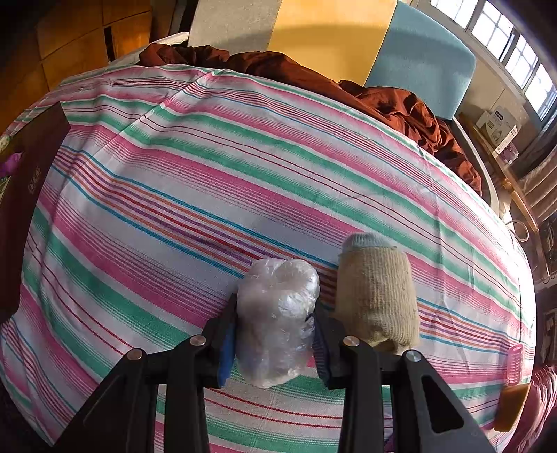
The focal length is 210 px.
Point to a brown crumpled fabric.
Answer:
[400,101]

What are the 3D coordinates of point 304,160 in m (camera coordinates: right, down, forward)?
(0.027, -0.074, 0.181)

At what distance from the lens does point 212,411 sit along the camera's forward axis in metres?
0.089

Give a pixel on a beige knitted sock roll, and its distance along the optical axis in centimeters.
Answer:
(379, 296), 9.8 centimeters

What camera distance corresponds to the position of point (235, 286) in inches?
4.91

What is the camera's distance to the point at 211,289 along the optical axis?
0.121m

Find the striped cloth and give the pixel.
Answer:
(209, 174)

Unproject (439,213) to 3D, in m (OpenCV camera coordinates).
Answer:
(0.197, -0.036, 0.198)

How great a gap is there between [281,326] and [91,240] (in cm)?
14.4

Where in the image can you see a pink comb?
(515, 362)

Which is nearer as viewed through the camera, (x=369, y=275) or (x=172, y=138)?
(x=369, y=275)

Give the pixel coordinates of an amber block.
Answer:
(511, 407)

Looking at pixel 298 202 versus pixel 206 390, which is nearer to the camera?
pixel 206 390

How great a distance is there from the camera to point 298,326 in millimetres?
92

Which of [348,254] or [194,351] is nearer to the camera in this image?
[194,351]

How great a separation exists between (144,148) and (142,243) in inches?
4.13

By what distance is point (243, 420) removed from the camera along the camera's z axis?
9.0 cm

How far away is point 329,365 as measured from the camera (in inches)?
2.69

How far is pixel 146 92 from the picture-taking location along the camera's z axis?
203mm

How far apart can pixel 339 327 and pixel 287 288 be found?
0.031 meters

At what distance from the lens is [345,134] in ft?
0.706

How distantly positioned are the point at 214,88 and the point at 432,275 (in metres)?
0.337
